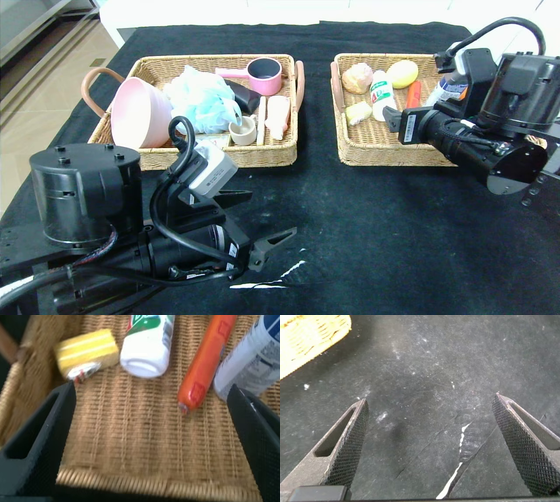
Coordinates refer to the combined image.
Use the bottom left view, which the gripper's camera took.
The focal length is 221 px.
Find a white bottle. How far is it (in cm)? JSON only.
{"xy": [149, 328], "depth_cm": 22.2}
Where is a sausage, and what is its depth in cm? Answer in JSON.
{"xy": [207, 351], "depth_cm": 23.7}
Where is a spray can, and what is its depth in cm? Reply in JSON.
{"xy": [278, 341], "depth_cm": 15.5}
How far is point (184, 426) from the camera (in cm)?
23.6
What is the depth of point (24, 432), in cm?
9.1
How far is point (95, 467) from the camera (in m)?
0.21
